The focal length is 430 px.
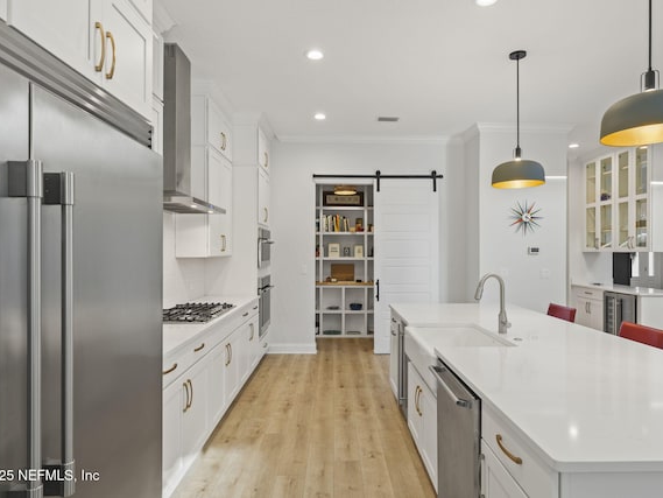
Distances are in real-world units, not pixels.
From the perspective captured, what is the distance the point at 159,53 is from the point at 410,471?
299 cm

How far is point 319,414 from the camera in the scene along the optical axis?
11.5 feet

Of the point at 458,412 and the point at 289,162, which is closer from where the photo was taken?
the point at 458,412

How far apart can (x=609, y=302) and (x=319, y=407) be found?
3.93 m

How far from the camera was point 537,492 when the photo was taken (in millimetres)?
1072

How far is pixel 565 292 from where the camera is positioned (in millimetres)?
5126

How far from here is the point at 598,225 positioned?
5.99 metres

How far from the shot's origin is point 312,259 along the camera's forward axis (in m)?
5.59

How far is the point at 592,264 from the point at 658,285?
20.6 ft

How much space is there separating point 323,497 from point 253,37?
116 inches

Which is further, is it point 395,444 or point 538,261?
point 538,261

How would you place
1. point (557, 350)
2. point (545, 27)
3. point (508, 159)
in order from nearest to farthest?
1. point (557, 350)
2. point (545, 27)
3. point (508, 159)

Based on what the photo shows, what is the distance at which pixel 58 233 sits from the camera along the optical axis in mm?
919

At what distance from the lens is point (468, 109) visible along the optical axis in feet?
14.6

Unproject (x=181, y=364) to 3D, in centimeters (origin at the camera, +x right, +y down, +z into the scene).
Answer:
(-80, 61, 229)

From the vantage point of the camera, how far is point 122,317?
1225 mm

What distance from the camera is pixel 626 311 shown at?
16.1ft

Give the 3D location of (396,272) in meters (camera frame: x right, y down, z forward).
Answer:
(0.86, 0.31, 5.57)

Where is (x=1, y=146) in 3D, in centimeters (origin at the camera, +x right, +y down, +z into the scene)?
(-61, -19, 81)

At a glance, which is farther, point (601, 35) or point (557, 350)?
point (601, 35)

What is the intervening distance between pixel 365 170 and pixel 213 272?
2358 mm

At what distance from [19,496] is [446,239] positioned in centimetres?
531

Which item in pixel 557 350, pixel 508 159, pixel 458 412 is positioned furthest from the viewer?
pixel 508 159
